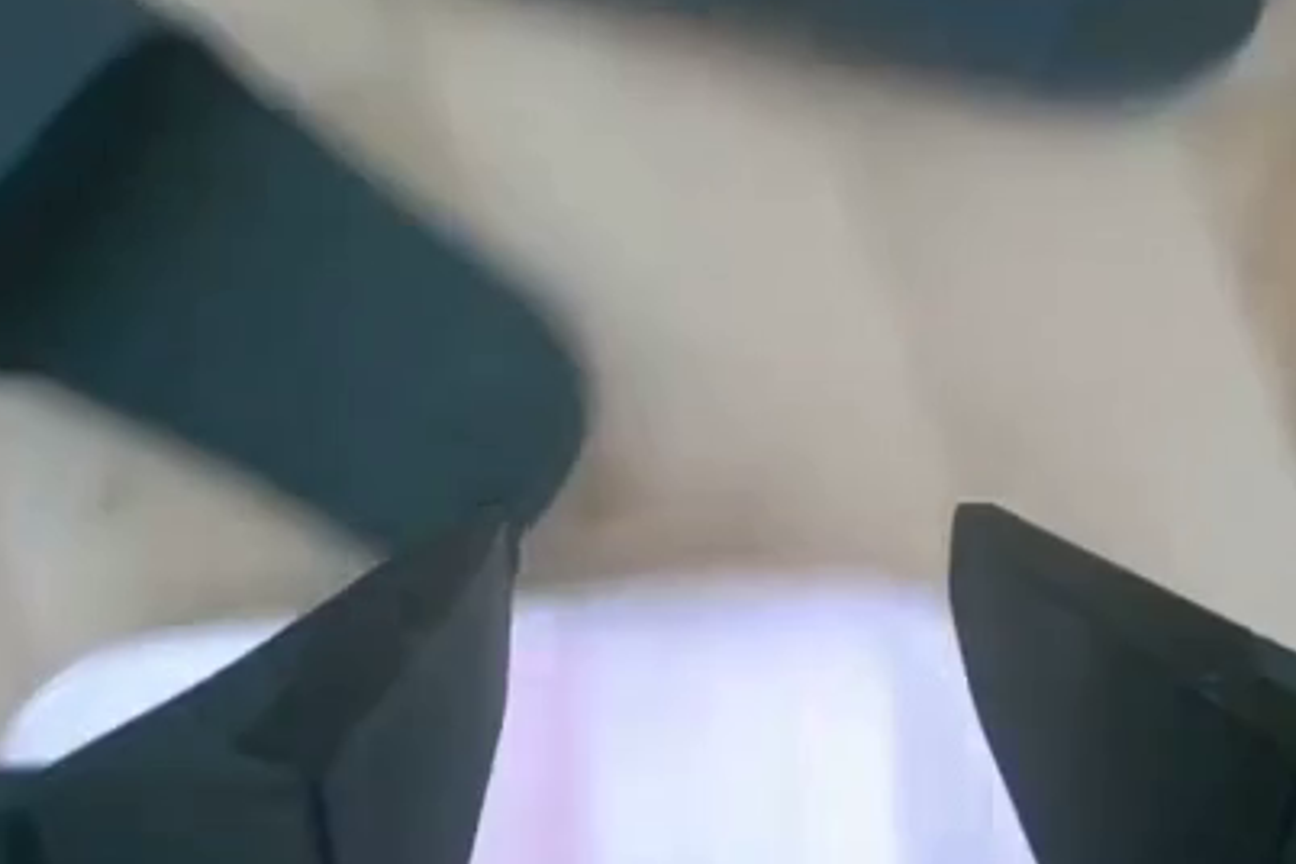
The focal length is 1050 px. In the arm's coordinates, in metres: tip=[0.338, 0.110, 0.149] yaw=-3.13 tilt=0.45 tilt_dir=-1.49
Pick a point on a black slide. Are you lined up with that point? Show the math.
Black slide: pixel (1, 143)
Where the gripper would land: (717, 507)
Error right in the picture: about -0.165 m
Error up in the picture: about 0.084 m
Picture right, in the arm's axes = (cos(yaw), sin(yaw)) = (cos(-3.13), sin(-3.13)) = (-1.000, -0.012)
Picture up, in the arm's axes = (-sin(yaw), cos(yaw)) = (0.012, -1.000)
Move = error right * picture right + error up * picture up = -0.165 * (-1.000, -0.012) + 0.084 * (0.012, -1.000) = (0.166, -0.082) m
New position = tip + move = (0.338, 0.110) + (0.166, -0.082) = (0.504, 0.028) m
Length of the move = sqrt(0.166^2 + (-0.082)^2) = 0.185 m
Lined up (within 0.02 m)? 0.185 >= 0.02, so no
